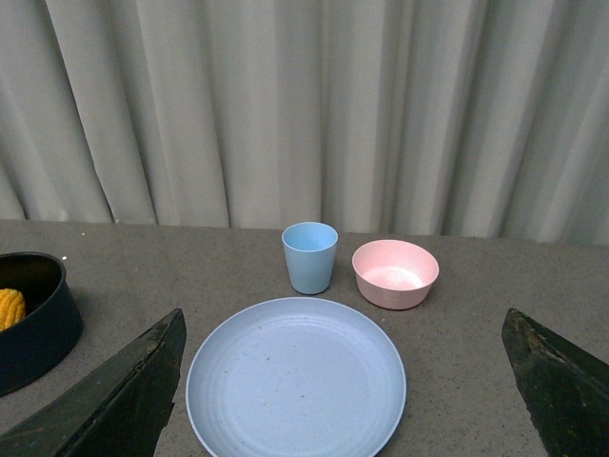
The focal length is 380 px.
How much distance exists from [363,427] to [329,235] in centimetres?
26.2

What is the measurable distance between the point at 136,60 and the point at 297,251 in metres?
0.398

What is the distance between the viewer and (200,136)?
2.030 ft

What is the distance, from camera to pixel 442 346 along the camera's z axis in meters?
0.462

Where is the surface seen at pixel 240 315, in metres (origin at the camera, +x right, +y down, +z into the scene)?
(-0.079, 0.101, 0.464)

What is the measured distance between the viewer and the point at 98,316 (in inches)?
20.46

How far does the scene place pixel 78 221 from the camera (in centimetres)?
75.4

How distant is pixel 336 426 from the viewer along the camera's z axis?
36.7 cm

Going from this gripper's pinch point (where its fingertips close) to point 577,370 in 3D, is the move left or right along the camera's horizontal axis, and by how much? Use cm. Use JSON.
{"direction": "right", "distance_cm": 4.6}

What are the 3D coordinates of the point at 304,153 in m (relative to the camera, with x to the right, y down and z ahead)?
(-0.001, -0.132, 0.633)

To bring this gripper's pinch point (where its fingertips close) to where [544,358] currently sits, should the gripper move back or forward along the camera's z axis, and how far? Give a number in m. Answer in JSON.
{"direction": "back", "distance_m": 0.018}

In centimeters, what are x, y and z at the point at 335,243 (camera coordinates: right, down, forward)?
(4.1, 1.4, 50.6)

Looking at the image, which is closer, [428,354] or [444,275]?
[428,354]

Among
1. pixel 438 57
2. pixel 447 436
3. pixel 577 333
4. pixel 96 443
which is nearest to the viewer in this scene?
pixel 96 443

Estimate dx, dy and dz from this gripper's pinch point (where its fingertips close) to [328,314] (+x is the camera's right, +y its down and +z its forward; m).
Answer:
(0.023, 0.081, 0.382)

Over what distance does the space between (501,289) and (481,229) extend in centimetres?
17.0

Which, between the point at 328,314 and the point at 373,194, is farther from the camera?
the point at 373,194

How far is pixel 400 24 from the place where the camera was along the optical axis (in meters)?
0.551

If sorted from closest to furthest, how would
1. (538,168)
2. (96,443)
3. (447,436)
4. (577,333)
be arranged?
(96,443), (447,436), (577,333), (538,168)

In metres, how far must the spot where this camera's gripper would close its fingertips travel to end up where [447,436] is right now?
0.341

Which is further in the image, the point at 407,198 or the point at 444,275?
the point at 407,198

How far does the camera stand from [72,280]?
23.22 inches

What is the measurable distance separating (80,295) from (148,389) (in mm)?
568

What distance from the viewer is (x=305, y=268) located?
51.1 centimetres

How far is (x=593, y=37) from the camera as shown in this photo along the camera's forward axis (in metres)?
0.530

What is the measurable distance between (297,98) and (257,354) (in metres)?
0.380

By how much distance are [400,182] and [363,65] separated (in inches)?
8.70
